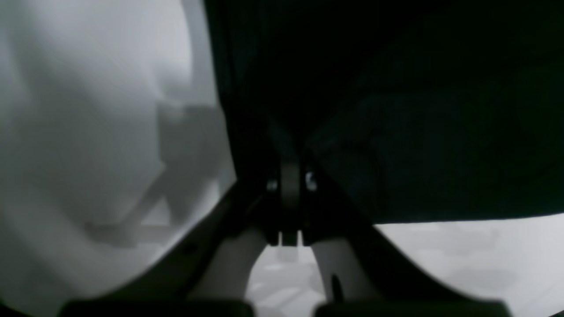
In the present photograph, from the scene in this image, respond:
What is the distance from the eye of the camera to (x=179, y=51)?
10.6 cm

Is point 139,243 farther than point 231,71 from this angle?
Yes

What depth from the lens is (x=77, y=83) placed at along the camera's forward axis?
115 millimetres

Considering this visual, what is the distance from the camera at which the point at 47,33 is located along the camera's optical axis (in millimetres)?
106

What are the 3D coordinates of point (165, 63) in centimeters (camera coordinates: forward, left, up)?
(10.9, 5.5, 4.4)

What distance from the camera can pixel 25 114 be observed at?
12.5 cm

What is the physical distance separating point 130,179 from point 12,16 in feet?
0.29

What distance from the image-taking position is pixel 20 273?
179mm

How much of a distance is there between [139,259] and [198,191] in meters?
0.07

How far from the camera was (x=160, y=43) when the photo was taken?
0.344 feet

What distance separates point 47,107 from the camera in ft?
0.40

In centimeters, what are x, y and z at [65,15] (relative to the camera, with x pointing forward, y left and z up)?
(10.2, 9.7, 6.4)

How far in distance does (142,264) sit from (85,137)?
0.09 metres

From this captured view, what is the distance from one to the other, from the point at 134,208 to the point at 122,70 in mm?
81

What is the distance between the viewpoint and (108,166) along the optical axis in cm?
13.5

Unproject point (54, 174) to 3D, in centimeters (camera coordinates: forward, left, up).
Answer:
(14.0, 13.7, -0.8)

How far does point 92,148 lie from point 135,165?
24 millimetres

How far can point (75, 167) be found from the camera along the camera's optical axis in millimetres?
137

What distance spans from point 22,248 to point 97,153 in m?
0.11

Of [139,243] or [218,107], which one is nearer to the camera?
[218,107]
